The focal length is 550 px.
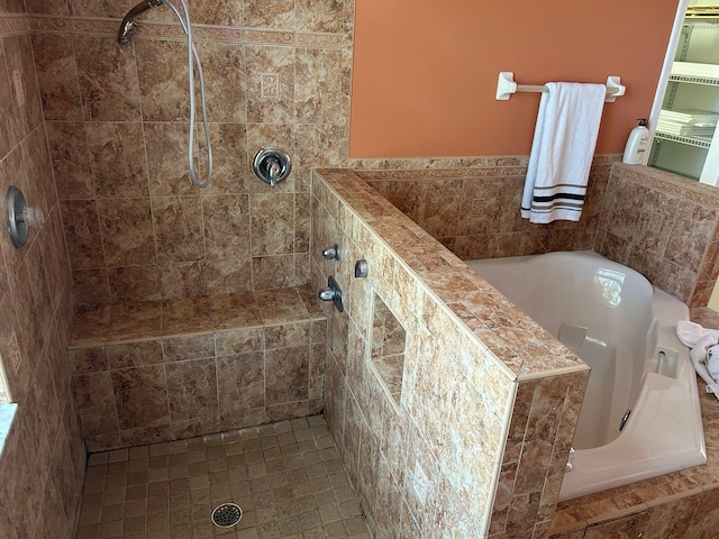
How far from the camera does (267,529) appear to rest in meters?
1.87

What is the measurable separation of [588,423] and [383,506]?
3.18 ft

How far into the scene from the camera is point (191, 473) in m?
2.08

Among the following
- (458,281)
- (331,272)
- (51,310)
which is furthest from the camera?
(331,272)

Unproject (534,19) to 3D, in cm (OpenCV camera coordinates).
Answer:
(73, -105, 230)

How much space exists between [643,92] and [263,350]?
2133 mm

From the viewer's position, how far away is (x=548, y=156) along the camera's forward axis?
7.99ft

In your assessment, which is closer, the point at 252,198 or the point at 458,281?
the point at 458,281

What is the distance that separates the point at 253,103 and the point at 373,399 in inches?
47.1

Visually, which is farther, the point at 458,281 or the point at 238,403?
the point at 238,403

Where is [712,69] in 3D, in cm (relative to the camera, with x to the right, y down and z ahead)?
(175, -99, 271)

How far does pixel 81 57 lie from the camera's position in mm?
1887

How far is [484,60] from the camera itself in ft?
7.55

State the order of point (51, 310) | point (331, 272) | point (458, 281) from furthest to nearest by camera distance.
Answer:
point (331, 272), point (51, 310), point (458, 281)

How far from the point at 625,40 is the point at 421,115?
1.03m

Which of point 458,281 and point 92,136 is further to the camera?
point 92,136

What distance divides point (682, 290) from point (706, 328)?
0.22 m

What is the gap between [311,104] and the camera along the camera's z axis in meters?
2.17

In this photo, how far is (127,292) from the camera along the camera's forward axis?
7.41 feet

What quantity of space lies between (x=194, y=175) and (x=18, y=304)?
30.0 inches

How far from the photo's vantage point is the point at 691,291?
235 cm

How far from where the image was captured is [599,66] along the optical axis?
248 centimetres

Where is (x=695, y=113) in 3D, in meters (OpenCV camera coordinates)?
(1.76, -0.81, 2.87)
